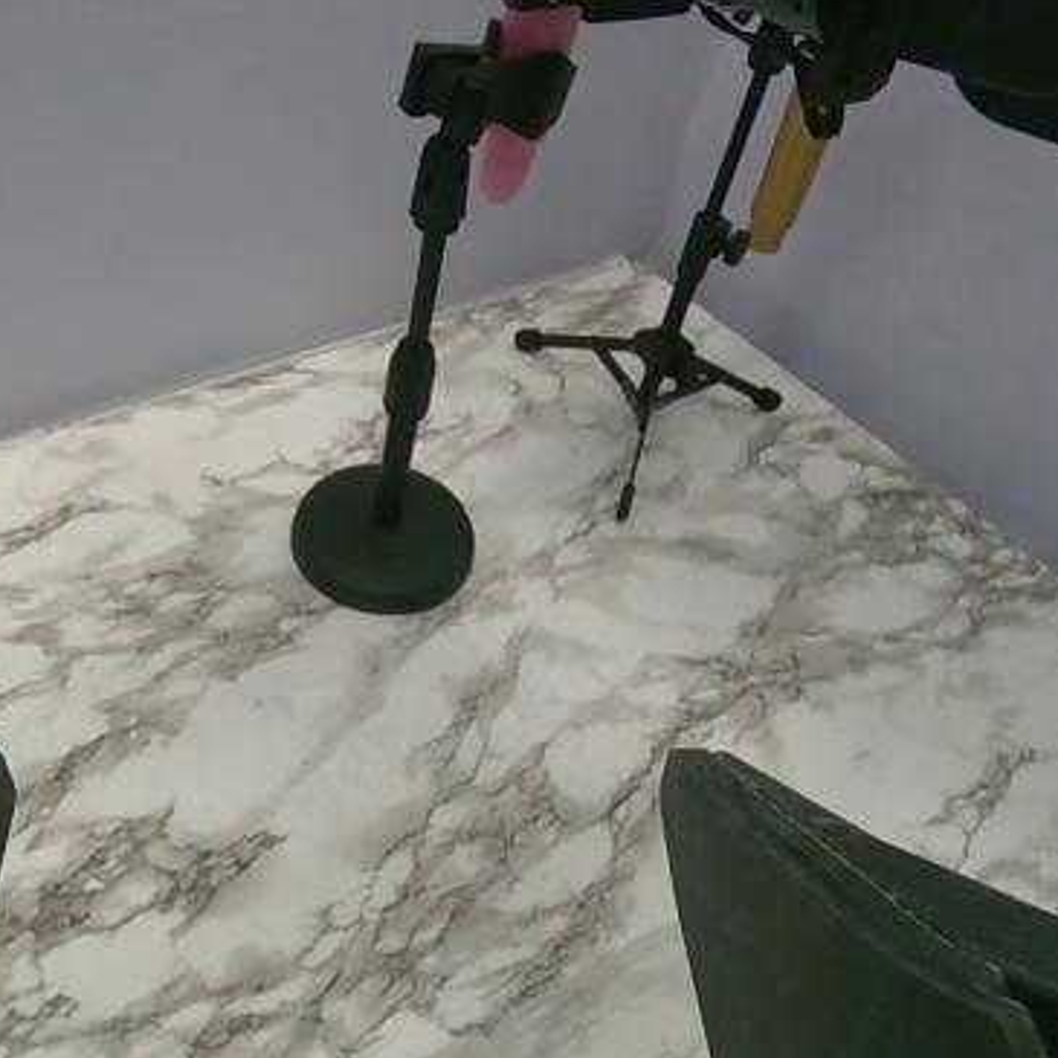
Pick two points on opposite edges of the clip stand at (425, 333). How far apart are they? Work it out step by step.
Actual span: about 30.1 cm
Edges: (369, 609), (487, 33)
Span in the image = sqrt((487 - 369)^2 + (609 - 33)^2) = 588 px
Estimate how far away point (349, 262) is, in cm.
79.4
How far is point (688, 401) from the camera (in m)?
0.835
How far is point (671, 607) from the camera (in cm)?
69.0
